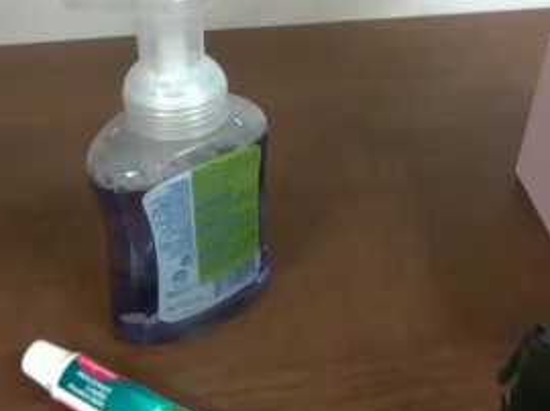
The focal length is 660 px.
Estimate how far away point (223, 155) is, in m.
0.261
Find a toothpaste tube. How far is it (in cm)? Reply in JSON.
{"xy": [111, 401], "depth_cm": 26.2}
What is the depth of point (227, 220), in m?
0.282
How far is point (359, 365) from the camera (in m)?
0.293
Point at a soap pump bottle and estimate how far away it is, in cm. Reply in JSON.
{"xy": [180, 149], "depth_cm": 25.5}
